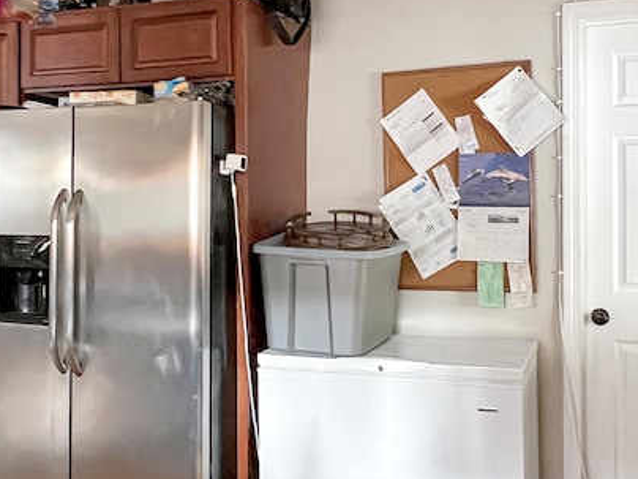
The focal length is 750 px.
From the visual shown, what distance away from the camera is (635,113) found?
110 inches

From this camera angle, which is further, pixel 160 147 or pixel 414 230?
pixel 414 230

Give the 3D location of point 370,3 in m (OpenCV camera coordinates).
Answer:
(0.20, -0.93, 3.04)

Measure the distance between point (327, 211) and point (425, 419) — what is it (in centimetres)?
103

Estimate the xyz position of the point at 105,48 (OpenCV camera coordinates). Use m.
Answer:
(-0.79, -0.70, 2.78)

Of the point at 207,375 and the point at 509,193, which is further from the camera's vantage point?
the point at 509,193

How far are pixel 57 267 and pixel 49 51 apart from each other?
91cm

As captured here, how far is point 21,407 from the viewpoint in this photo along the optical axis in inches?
102

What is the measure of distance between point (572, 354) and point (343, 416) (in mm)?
954

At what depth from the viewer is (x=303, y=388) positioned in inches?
97.7

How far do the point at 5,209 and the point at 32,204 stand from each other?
12cm

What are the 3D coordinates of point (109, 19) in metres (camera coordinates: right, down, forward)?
(-0.76, -0.80, 2.77)

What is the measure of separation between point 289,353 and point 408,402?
440 millimetres

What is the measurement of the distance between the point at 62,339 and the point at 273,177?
95 cm

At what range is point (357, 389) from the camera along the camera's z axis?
2426 millimetres

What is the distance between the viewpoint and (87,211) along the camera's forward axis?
2.50 m

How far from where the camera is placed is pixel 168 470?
243cm

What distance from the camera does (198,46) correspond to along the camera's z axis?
2.64 metres

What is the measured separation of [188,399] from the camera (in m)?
2.41

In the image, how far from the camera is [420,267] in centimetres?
296

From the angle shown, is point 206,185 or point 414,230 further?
point 414,230
